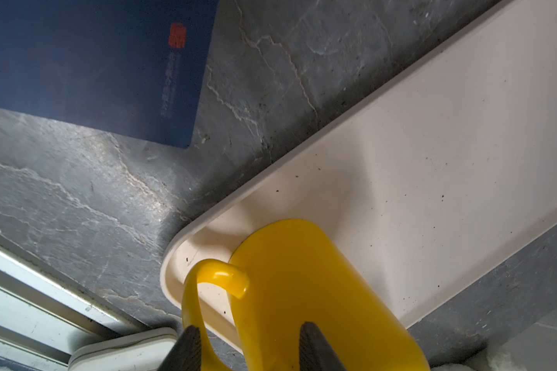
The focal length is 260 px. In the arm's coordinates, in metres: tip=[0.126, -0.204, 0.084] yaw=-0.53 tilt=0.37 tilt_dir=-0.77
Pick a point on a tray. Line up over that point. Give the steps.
Tray: pixel (466, 156)
Spot straight below the gripper: (207, 225)
Error right in the image ≈ 0.204 m
Error up in the image ≈ 0.010 m
Image right, in the arm's axes = (cos(yaw), sin(yaw)) = (cos(-0.53), sin(-0.53)) = (0.863, -0.506)
Image up, in the arm's axes = (-sin(yaw), cos(yaw)) = (0.506, 0.863)
Move = error right * image right + error up * image up = 0.204 * (0.863, -0.506) + 0.010 * (0.506, 0.863) = (0.181, -0.095) m
Goal = tip + move = (0.126, -0.204) + (0.181, -0.095) = (0.307, -0.299) m
Distance to move = sqrt(0.181^2 + (-0.095)^2) = 0.204 m
Lined up before moving (within 0.02 m)? 0.204 >= 0.02, so no
